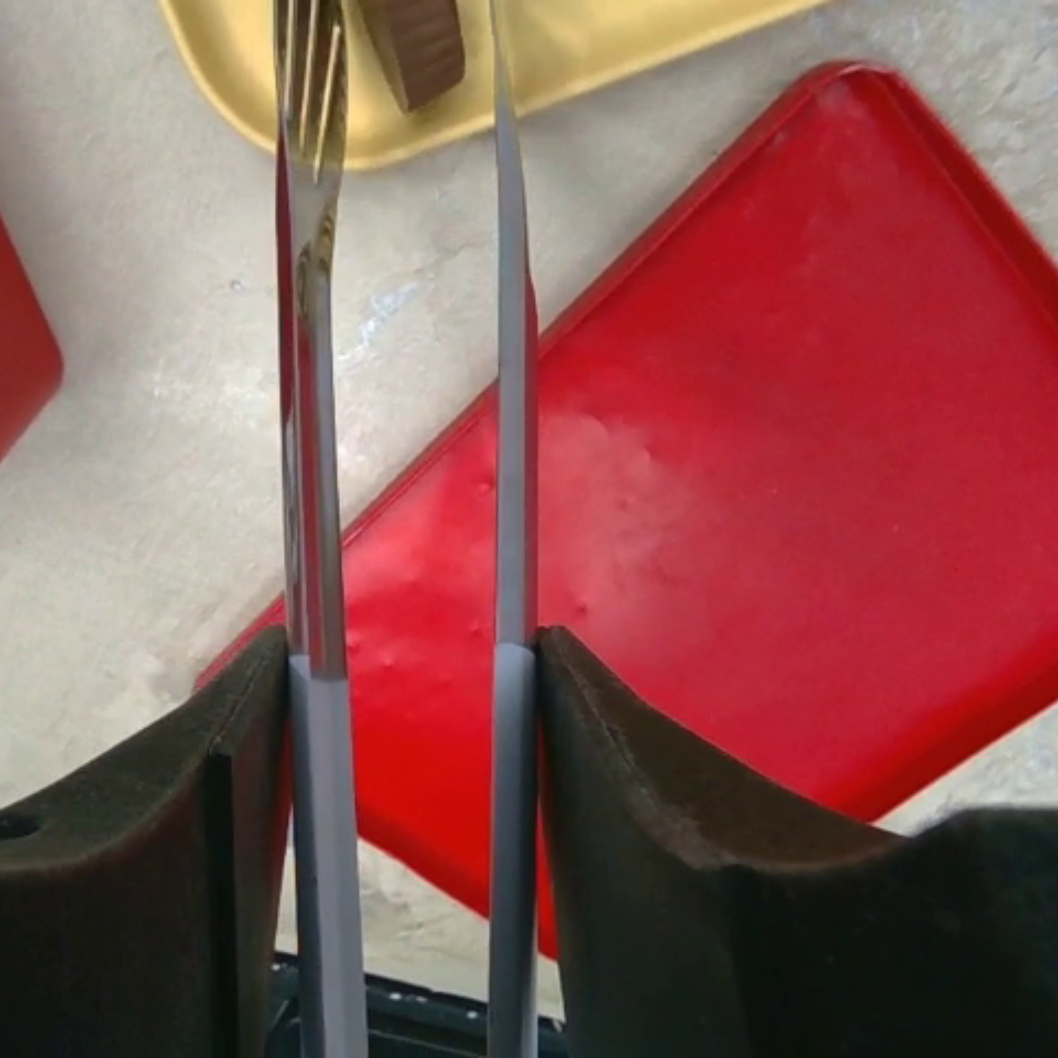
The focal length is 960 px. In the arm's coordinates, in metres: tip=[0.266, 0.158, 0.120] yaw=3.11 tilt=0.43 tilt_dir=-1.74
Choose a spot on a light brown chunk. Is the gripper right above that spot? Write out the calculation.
Light brown chunk: pixel (422, 45)
Going straight down, the gripper lands at: (392, 411)
Gap right in the image ≈ 0.007 m
Gap up in the image ≈ 0.084 m
Image right, in the arm's axes = (cos(yaw), sin(yaw)) = (cos(3.11), sin(3.11)) = (-1.000, 0.032)
Image up, in the arm's axes = (-sin(yaw), cos(yaw)) = (-0.032, -1.000)
Move = gap right * image right + gap up * image up = 0.007 * (-1.000, 0.032) + 0.084 * (-0.032, -1.000) = (-0.010, -0.084) m
Target = tip + move = (0.266, 0.158) + (-0.010, -0.084) = (0.256, 0.074) m
Length of the move = sqrt((-0.010)^2 + (-0.084)^2) = 0.085 m
Lined up (within 0.02 m)? 0.085 >= 0.02, so no
